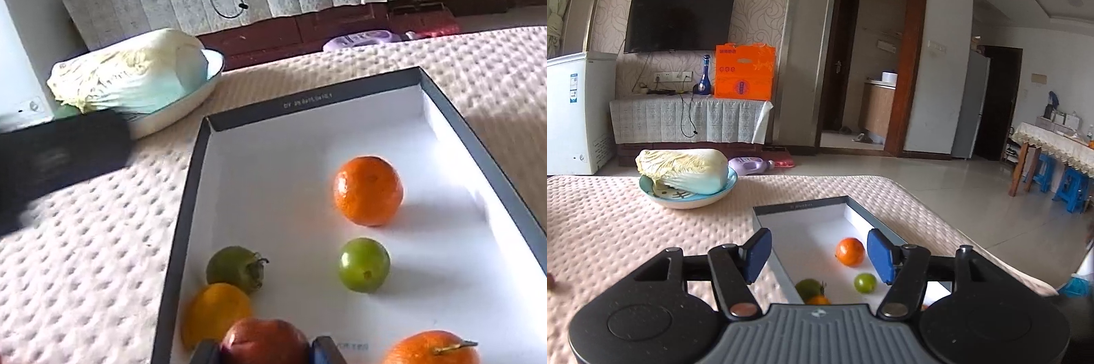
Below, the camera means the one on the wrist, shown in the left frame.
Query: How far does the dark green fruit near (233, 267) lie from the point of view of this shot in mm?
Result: approx. 265 millimeters
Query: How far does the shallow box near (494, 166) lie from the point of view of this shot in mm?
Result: approx. 245 millimeters
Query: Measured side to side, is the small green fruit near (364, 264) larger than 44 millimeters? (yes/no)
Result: no
